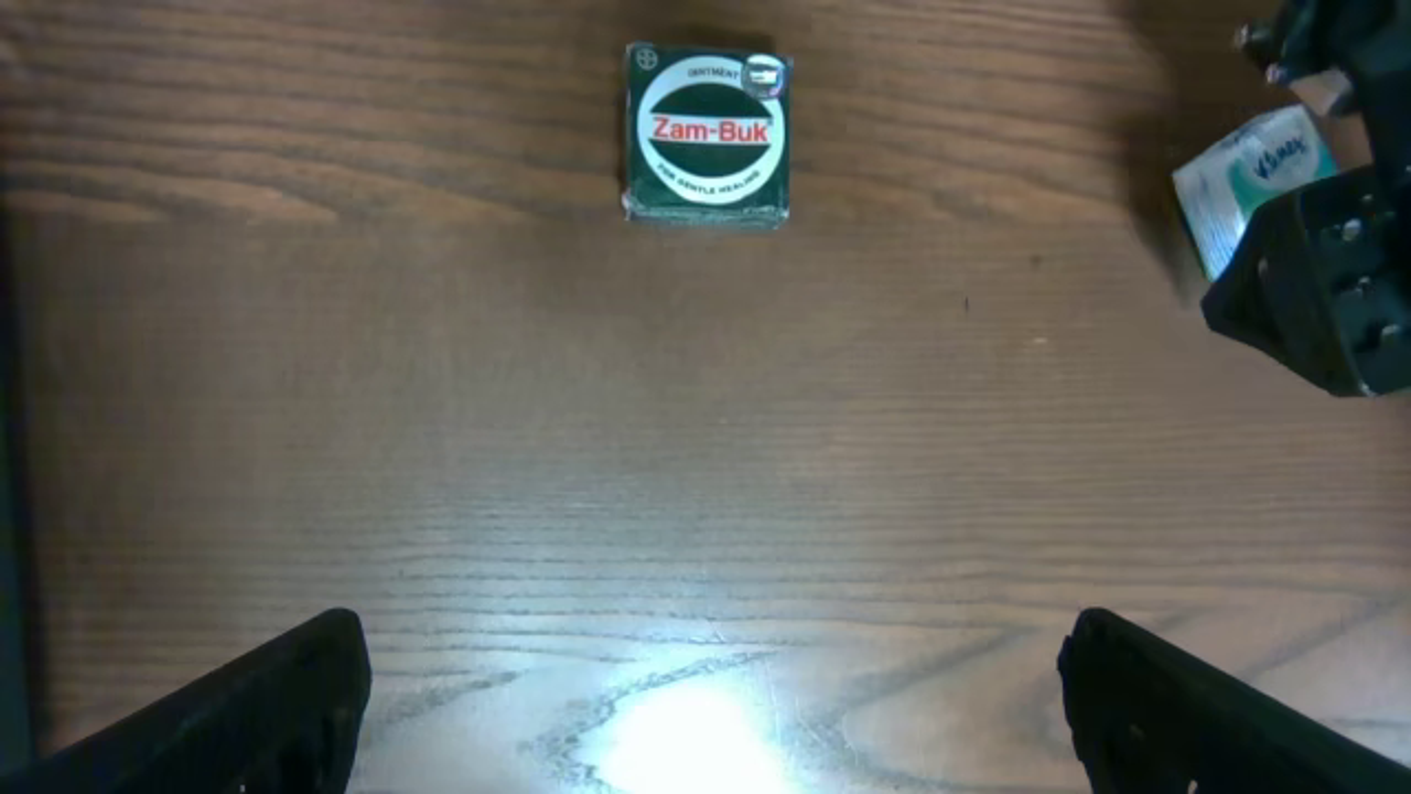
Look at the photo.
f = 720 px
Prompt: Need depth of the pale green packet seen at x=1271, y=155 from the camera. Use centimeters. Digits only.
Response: 28.6

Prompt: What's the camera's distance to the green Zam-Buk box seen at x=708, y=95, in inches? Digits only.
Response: 10.6

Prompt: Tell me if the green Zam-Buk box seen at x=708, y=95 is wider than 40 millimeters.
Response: Yes

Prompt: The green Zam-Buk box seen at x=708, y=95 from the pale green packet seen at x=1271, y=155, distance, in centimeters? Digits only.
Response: 22.9

